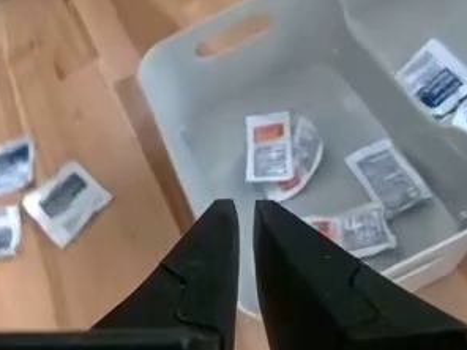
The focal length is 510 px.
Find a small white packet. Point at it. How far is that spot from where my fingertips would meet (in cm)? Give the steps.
Where the fingertips would meet: at (251, 216), depth: about 10.9 cm
Small white packet: at (393, 185), depth: about 31.1 cm
Ahead = object depth - fingertip depth = 31.1 - 10.9 = 20.2 cm
Right of the fingertips: about 10.6 cm
Down from the fingertips: about 1.6 cm
Straight-line distance = sqrt(ahead^2 + right^2 + down^2) = sqrt(20.2^2 + 10.6^2 + 1.6^2) = 22.9 cm
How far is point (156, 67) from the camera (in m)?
0.336
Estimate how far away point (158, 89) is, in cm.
33.8
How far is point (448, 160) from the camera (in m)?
0.274
